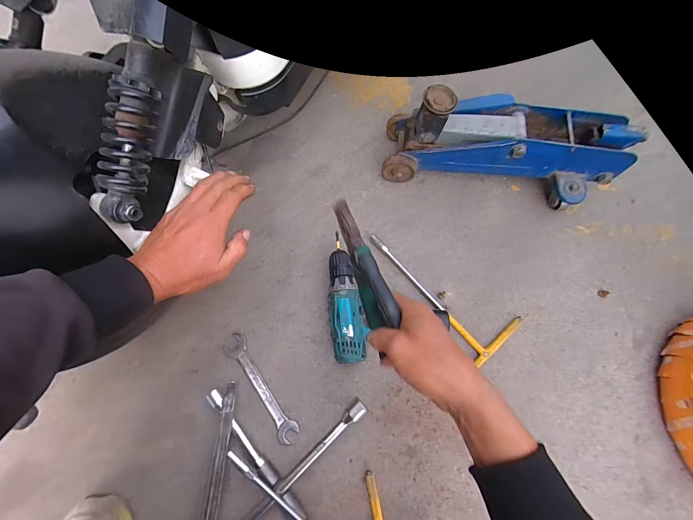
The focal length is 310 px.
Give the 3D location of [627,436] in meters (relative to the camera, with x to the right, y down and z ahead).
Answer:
(0.431, 0.270, 0.479)

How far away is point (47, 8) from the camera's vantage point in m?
0.336

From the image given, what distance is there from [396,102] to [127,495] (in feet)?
2.744

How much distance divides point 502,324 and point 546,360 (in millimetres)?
85

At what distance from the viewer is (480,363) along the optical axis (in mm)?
510

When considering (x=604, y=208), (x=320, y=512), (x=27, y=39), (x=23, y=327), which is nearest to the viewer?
(x=23, y=327)

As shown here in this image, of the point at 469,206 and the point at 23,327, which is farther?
the point at 469,206

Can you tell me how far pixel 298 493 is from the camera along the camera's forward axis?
0.462m

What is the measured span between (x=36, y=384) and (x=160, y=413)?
32.6cm

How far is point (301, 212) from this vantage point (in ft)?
1.986

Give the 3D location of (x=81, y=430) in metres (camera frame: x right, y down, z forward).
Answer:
(-0.424, 0.272, 0.498)

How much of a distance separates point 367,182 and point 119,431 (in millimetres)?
602

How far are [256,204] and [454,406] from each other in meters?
0.493

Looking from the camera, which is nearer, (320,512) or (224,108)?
(320,512)

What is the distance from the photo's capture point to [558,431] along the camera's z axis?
48.6cm

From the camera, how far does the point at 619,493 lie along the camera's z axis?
46.2 centimetres

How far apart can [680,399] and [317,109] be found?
2.589 ft

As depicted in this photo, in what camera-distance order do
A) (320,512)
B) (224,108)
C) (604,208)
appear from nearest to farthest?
(320,512), (224,108), (604,208)

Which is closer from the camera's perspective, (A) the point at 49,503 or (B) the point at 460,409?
(B) the point at 460,409

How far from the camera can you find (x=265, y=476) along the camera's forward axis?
1.493 feet

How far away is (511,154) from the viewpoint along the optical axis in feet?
1.679

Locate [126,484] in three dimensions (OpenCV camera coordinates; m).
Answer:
(-0.334, 0.341, 0.475)

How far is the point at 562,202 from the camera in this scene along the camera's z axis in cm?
55.1
